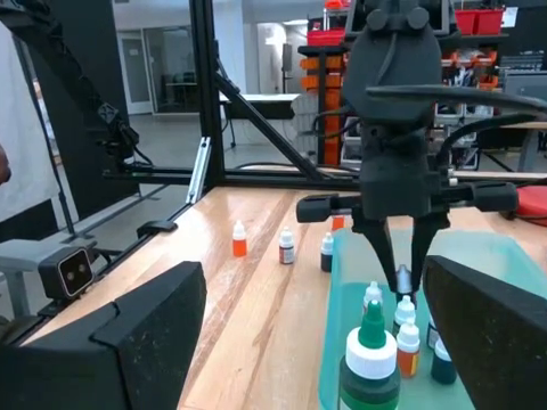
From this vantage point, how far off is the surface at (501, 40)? From the lens, the surface at (501, 40) is about 1.776 m away.
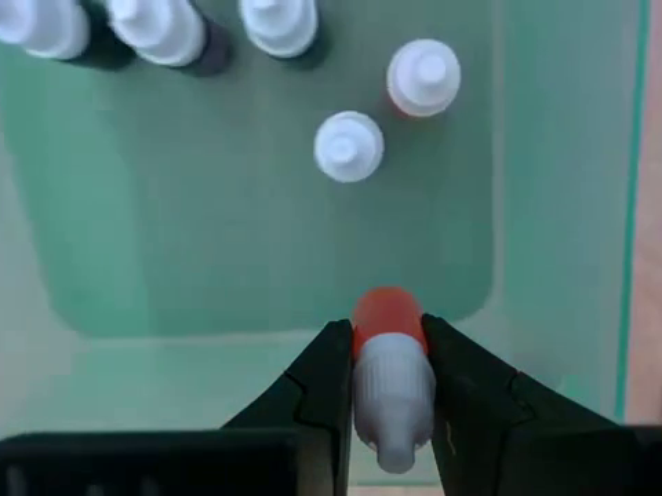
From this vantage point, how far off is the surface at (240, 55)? From the lens, the surface at (240, 55) is about 0.143 m away.
